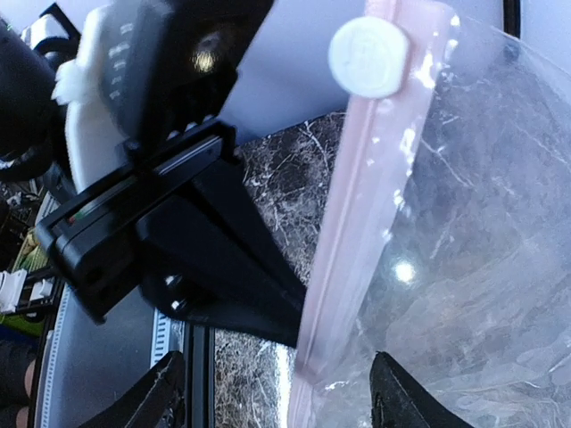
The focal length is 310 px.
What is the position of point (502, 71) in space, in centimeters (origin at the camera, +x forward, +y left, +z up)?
(47.8, -47.9, 30.4)

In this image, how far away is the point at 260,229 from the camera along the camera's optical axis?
114 mm

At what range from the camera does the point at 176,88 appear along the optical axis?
6.8cm

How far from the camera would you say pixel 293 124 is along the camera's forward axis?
26.62 inches

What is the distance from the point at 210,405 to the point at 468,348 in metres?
0.34

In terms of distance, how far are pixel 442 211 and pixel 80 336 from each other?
2.391ft

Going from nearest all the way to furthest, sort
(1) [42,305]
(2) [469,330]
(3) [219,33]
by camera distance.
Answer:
1. (3) [219,33]
2. (2) [469,330]
3. (1) [42,305]

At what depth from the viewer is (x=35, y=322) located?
2.212 ft

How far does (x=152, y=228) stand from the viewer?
93 mm

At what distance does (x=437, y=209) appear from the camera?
39.3cm

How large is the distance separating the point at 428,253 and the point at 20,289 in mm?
1105

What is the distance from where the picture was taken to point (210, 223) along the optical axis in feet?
0.34

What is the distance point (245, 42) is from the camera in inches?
2.95

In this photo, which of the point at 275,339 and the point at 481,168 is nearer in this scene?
the point at 275,339

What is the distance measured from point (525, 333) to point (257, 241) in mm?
352

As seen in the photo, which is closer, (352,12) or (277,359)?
(277,359)

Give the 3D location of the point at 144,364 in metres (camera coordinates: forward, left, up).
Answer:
(0.438, 0.223, -0.251)
